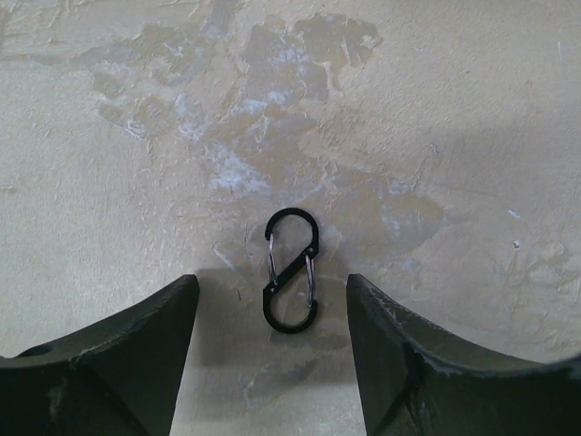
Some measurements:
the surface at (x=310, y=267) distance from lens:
15.3 cm
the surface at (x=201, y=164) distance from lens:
15.7 cm
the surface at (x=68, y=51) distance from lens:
15.9 cm
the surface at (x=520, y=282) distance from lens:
15.5 cm
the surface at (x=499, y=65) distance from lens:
16.1 cm
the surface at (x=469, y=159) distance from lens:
15.8 cm
